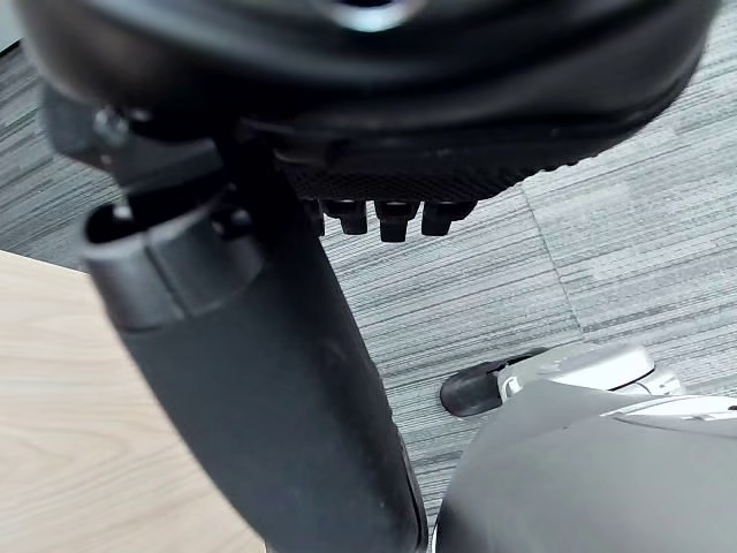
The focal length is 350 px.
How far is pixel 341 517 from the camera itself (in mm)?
76

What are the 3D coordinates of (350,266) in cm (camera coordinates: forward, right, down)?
(68.7, -5.0, -2.8)

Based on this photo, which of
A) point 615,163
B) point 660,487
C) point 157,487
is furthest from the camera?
point 615,163

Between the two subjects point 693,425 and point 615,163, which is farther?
point 615,163

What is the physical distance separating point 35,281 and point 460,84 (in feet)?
1.62

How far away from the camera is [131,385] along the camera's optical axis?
44.7 centimetres

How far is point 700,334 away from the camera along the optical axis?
50.9cm

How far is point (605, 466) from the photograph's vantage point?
0.11m

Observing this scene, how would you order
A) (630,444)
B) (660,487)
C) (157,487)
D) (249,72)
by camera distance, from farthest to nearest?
(157,487)
(630,444)
(660,487)
(249,72)

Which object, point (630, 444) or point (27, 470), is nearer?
point (630, 444)

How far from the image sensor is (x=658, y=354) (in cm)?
51.9

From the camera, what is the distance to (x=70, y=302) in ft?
1.31

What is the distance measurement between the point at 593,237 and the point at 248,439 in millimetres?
644

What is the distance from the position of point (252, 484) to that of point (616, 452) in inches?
4.44

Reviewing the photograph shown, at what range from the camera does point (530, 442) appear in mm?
143

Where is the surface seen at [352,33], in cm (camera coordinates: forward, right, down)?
(4.2, -0.3, -3.0)

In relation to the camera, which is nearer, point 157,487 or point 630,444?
point 630,444

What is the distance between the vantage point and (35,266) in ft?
1.21

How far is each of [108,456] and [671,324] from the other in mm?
770

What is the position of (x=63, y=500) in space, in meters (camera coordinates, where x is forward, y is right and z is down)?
(0.340, -0.311, 0.219)

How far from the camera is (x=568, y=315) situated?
562 mm

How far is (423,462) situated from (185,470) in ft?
1.17

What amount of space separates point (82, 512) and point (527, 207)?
2.380 feet
